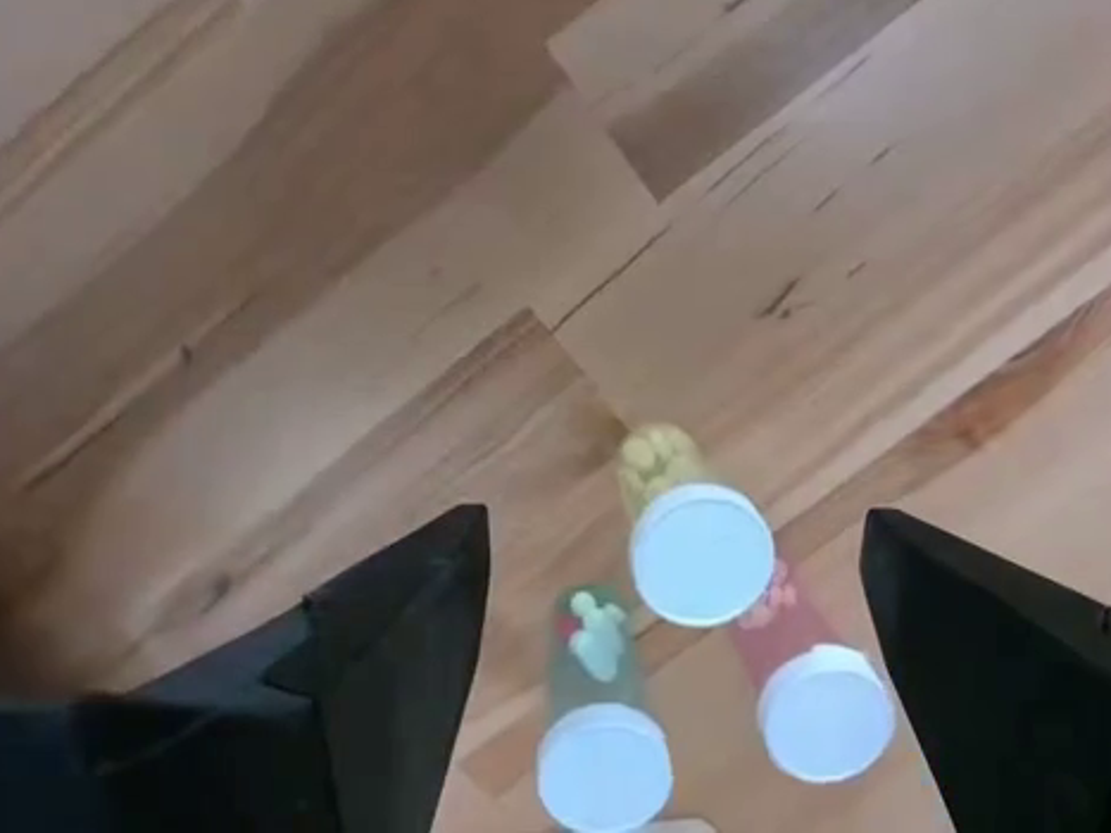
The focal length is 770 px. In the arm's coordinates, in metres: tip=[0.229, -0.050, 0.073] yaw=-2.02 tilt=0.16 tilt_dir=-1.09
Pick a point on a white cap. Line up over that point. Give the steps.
White cap: pixel (702, 539)
Going straight down, the gripper lands at: (625, 403)
Gap right in the image ≈ 0.008 m
Gap up in the image ≈ -0.013 m
Image right, in the arm's axes = (cos(yaw), sin(yaw)) = (cos(-2.02), sin(-2.02)) = (-0.434, -0.901)
Image up, in the arm's axes = (-sin(yaw), cos(yaw)) = (0.901, -0.434)
Move = gap right × image right + gap up × image up = 0.008 × (-0.434, -0.901) + (-0.013) × (0.901, -0.434) = (-0.015, -0.002) m
New position = tip + move = (0.229, -0.050) + (-0.015, -0.002) = (0.214, -0.052) m
Distance to move = √((-0.015)² + (-0.002)²) = 0.015 m
Lined up already (within 0.02 m)? 0.015 < 0.02, so yes
